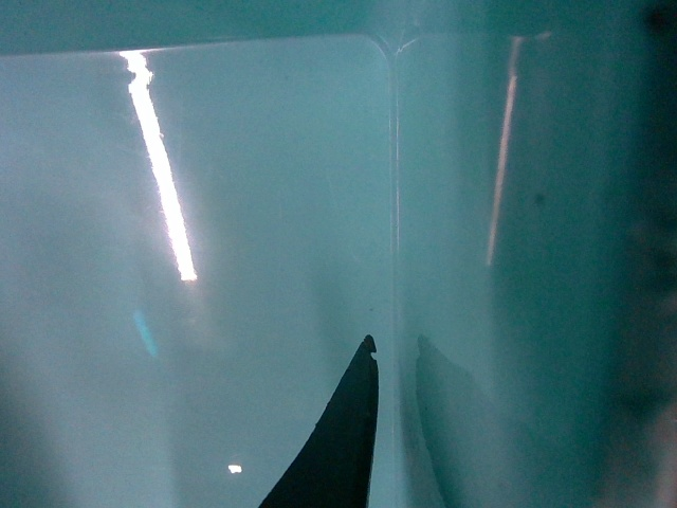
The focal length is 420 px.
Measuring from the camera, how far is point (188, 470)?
14.0cm

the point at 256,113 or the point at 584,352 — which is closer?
the point at 584,352

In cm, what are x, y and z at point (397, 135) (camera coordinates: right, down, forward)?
(1.2, -3.0, 10.0)

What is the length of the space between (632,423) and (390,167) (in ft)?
0.232

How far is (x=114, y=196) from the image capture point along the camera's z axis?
0.111 m

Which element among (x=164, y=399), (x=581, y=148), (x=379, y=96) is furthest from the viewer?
(x=164, y=399)

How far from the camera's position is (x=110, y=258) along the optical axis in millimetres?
117

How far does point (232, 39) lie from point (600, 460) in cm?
10.6

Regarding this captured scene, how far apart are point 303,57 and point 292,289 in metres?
0.065

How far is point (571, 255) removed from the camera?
5.5cm

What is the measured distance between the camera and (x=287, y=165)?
10.6cm

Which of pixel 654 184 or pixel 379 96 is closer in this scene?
pixel 654 184

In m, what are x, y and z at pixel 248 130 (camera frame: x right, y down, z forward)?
(-0.024, -0.032, 0.103)

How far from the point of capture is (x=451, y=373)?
0.083 m

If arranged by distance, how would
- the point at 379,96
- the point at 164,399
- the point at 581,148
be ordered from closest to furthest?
the point at 581,148 → the point at 379,96 → the point at 164,399

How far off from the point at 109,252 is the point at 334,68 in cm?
7.8

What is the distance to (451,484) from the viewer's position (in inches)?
3.50

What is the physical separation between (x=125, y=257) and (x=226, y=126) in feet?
0.154

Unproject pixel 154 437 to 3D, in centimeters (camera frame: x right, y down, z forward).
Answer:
(-6.5, 5.9, 14.3)

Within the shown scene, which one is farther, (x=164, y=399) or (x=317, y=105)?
(x=164, y=399)

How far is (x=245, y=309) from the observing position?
0.437 ft

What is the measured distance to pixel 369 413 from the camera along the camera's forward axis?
0.075 metres

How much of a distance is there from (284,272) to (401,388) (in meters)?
0.044
